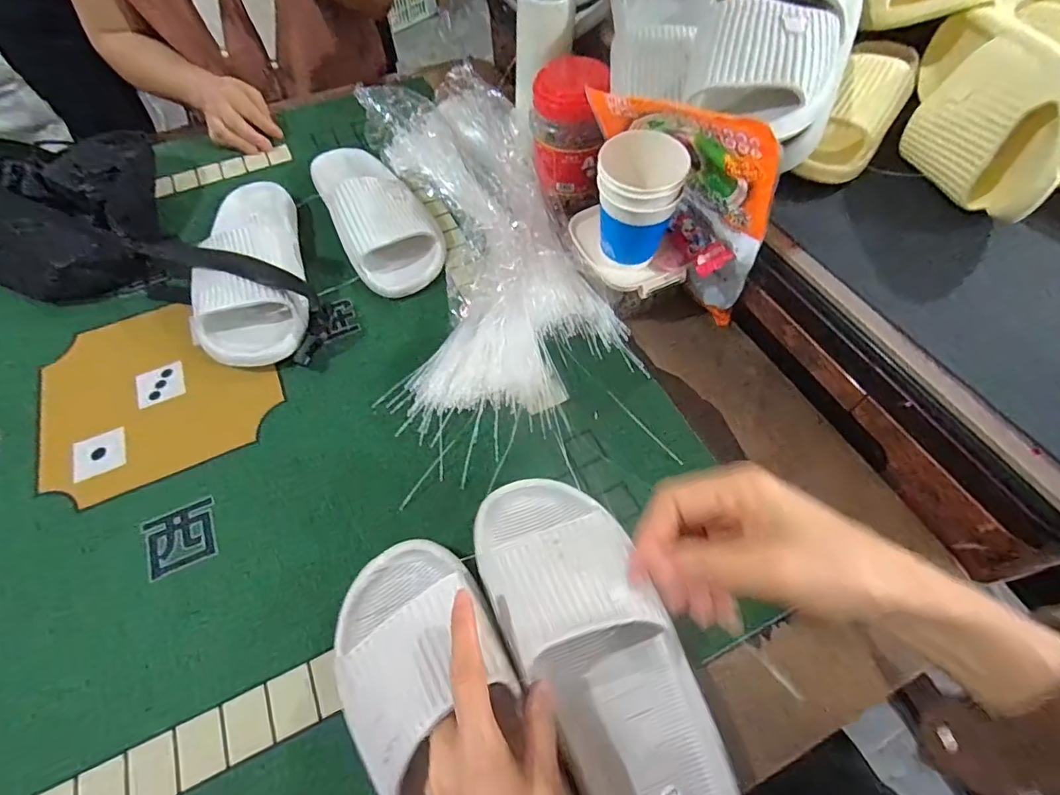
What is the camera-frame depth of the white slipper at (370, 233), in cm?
58.8
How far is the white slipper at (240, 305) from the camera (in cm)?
54.7
